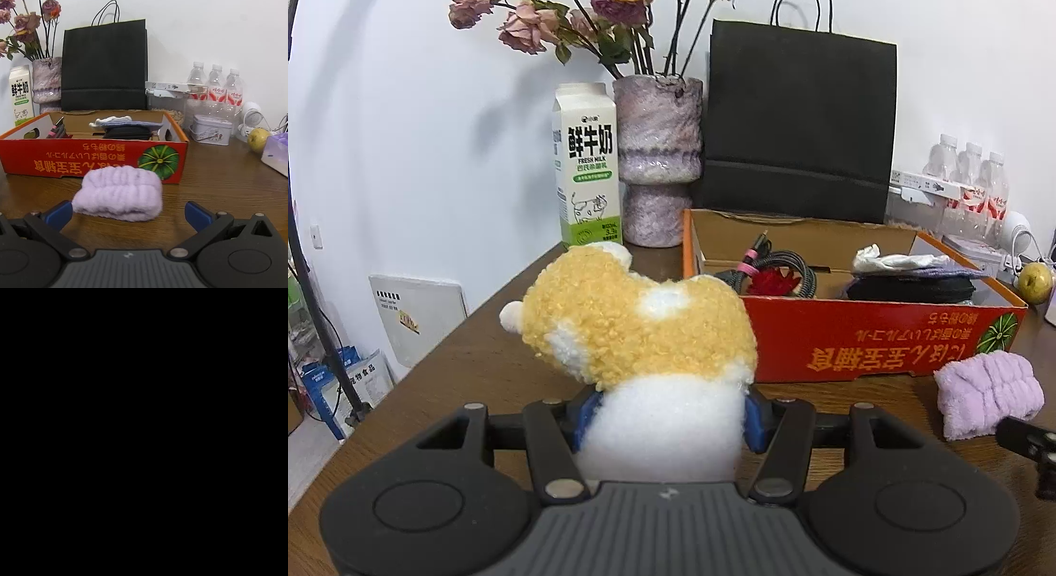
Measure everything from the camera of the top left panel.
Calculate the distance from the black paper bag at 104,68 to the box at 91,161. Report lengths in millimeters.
Estimated: 306 mm.

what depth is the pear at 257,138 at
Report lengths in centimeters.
Somewhere near 38.4 cm.

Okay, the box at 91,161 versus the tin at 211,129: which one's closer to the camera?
Should be the box.

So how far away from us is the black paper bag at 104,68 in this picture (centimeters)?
43.5 cm, roughly.

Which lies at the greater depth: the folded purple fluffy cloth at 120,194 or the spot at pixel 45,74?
The spot at pixel 45,74 is the farther one.

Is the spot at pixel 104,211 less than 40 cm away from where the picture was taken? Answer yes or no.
Yes

